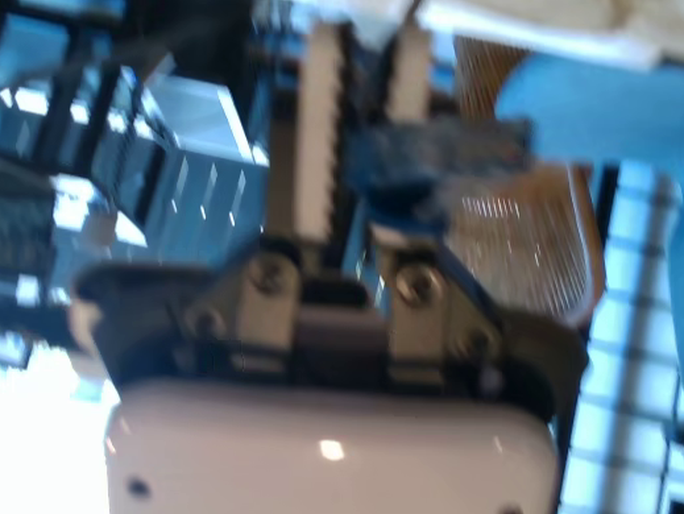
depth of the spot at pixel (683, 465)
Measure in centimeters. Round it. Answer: approx. 240 centimeters
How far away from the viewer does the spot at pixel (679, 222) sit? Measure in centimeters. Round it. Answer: approx. 165 centimeters
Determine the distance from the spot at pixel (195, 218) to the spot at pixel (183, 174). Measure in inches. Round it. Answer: approx. 5 inches
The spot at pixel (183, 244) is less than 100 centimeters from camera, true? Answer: no
